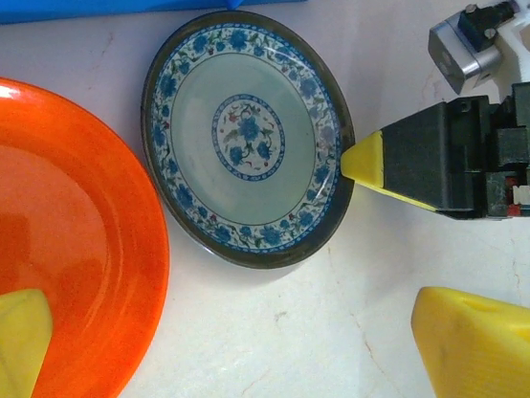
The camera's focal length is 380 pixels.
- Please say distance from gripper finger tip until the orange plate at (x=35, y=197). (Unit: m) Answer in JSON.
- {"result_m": 0.110}
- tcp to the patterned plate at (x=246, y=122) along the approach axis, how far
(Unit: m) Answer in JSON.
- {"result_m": 0.150}
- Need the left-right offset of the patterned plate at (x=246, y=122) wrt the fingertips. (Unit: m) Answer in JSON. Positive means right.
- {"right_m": 0.011}
